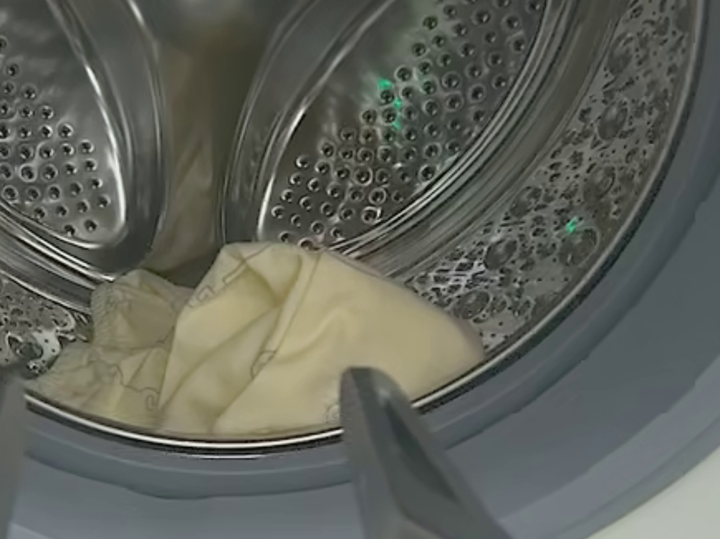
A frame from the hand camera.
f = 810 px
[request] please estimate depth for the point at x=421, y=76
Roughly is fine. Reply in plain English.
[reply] The distance between the lens and the point at x=421, y=76 is 0.45 metres.
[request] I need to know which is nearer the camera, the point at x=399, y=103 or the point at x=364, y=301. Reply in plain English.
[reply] Of the point at x=399, y=103 and the point at x=364, y=301, the camera is closer to the point at x=364, y=301.
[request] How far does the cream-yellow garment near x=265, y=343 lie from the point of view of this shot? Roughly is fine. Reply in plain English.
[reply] Seen from the camera, the cream-yellow garment near x=265, y=343 lies at a depth of 0.35 metres.
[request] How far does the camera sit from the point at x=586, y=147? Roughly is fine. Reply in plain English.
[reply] The range from the camera to the point at x=586, y=147 is 0.45 metres.
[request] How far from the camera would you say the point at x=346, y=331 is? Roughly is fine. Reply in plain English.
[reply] Looking through the camera, the point at x=346, y=331 is about 0.33 metres away.
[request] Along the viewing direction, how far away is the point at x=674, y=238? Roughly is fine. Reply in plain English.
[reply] The distance from the camera to the point at x=674, y=238 comes out to 0.26 metres.
